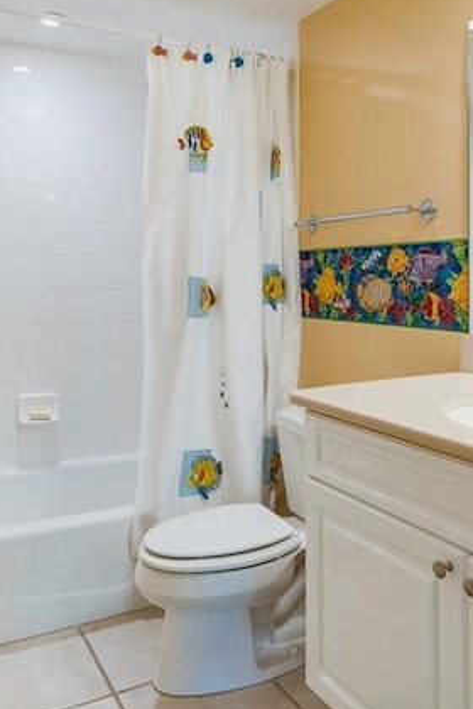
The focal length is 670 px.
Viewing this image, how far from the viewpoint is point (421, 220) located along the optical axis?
1.95 meters

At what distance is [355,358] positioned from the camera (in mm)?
2296

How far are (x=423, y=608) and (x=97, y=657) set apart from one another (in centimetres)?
126

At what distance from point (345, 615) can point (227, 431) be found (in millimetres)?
991

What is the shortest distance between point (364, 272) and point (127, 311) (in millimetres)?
1264

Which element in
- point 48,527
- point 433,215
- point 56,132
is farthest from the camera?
point 56,132

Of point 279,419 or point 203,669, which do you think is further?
point 279,419

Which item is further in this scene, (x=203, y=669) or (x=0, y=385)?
(x=0, y=385)

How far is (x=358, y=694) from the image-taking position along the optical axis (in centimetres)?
149

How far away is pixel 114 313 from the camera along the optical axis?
3054 mm

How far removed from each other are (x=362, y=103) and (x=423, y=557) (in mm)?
1519

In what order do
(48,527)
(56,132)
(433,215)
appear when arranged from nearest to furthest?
(433,215) < (48,527) < (56,132)

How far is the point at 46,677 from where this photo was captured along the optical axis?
2.06 meters

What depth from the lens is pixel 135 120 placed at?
2983 millimetres

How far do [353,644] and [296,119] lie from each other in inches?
72.4

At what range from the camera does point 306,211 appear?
251cm

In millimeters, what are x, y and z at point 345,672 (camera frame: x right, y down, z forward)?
(243, 679, 1528)

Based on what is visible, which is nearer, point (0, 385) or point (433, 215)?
point (433, 215)

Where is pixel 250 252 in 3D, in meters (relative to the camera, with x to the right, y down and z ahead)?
(0.06, -0.38, 2.38)

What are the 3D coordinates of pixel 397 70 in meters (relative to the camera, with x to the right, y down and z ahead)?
(0.51, -0.90, 1.99)

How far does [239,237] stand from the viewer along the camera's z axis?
7.77ft

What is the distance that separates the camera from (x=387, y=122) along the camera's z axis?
2.06 meters

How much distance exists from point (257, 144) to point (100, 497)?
5.40 ft
